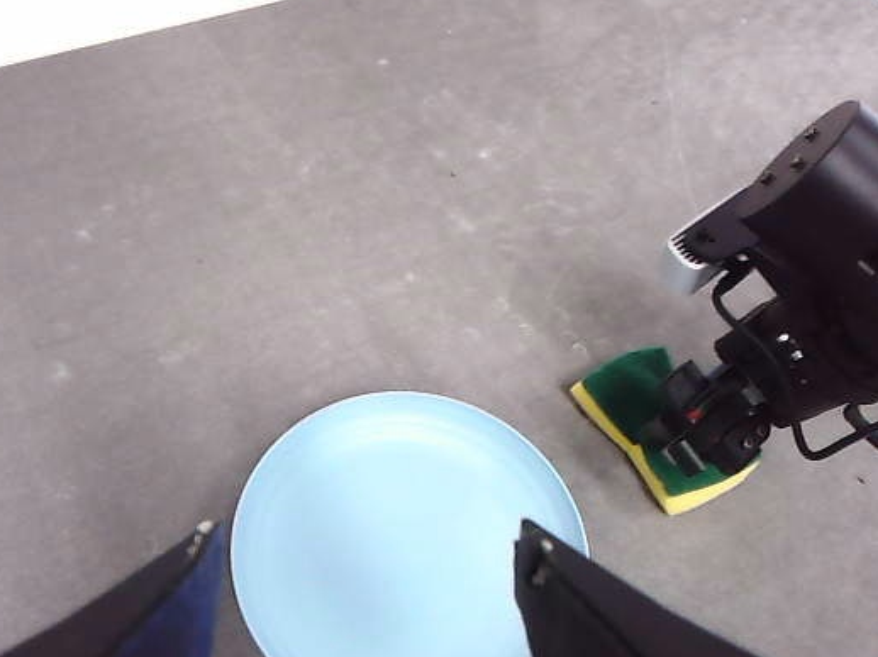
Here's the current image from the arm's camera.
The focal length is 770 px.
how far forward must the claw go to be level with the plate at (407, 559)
271 mm
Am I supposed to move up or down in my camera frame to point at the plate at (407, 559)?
Down
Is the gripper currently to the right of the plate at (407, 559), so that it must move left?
No
